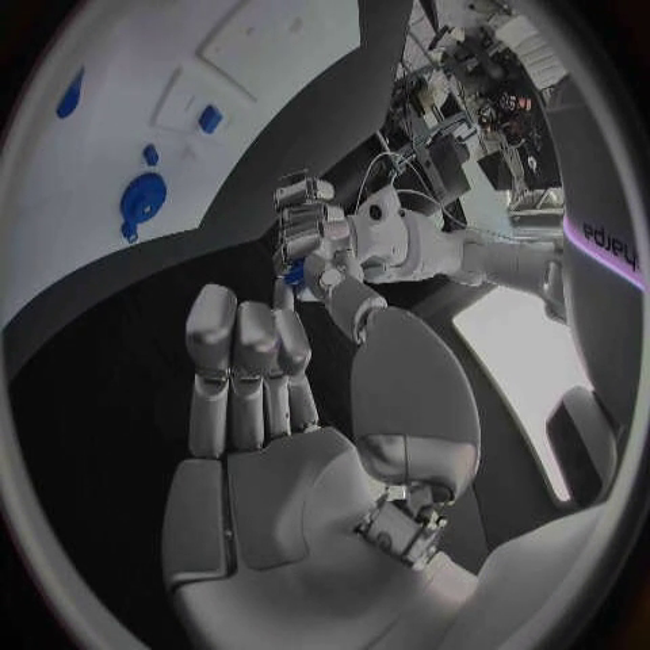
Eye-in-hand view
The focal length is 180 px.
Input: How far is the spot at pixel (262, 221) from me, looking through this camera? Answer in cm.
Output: 57.2 cm
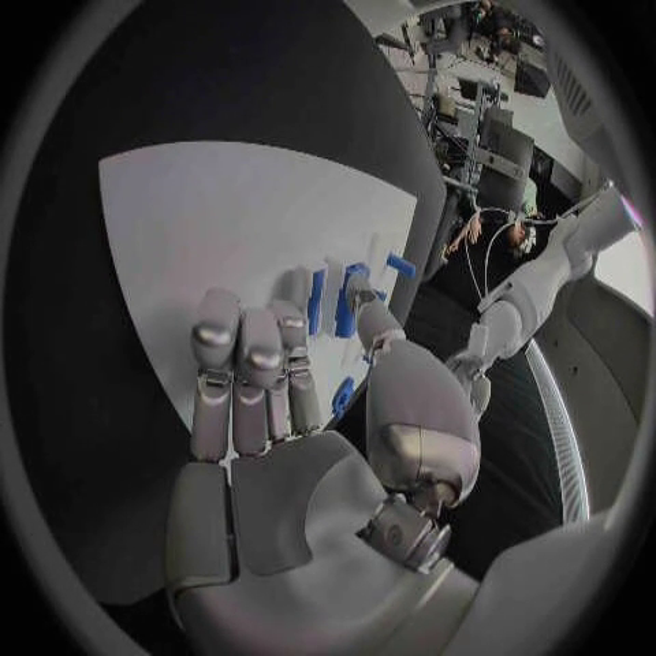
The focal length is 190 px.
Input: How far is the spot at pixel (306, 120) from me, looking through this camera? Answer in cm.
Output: 8.9 cm
